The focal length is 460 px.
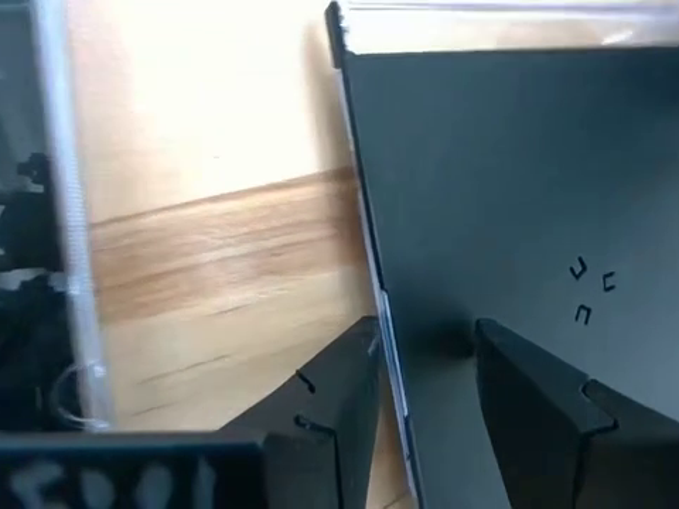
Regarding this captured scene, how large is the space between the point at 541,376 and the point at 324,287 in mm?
46

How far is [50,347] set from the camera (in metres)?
0.076

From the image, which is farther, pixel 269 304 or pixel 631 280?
pixel 631 280

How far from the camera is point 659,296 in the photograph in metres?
0.126

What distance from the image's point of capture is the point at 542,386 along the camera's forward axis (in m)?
0.068

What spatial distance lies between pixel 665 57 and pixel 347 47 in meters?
0.096

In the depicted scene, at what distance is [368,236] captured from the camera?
0.098m

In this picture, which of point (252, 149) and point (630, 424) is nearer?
point (630, 424)

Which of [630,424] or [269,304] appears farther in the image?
[269,304]

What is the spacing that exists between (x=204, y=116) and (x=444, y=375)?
0.241 feet

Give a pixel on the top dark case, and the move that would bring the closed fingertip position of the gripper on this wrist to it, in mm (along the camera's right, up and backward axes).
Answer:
(538, 184), offset (27, 37, 0)

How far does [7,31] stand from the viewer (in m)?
0.071

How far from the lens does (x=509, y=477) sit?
0.262 feet

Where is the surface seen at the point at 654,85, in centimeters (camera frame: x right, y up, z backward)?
(8.9, 4.8, -12.0)

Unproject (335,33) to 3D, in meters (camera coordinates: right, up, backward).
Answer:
(-0.001, 0.045, -0.093)

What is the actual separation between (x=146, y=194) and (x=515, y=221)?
79 millimetres

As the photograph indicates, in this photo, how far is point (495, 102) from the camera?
10.3cm

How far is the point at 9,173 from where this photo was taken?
72 mm
